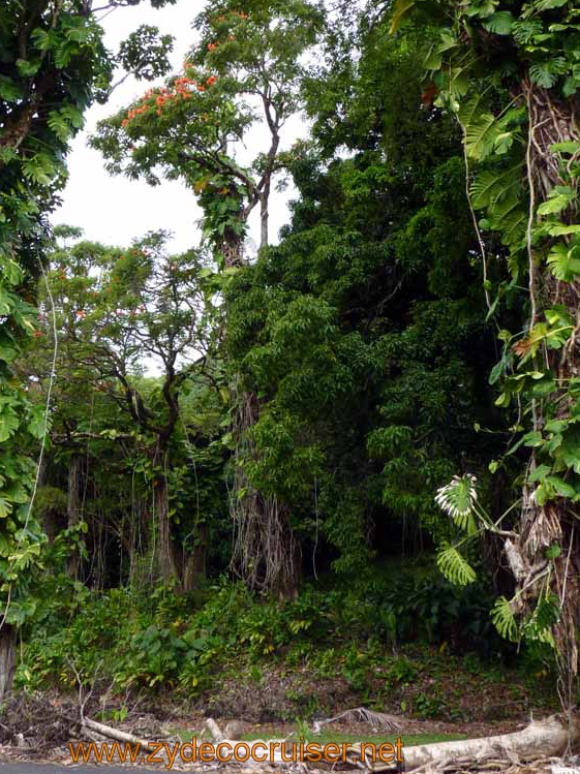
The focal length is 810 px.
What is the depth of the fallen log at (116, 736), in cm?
457.4
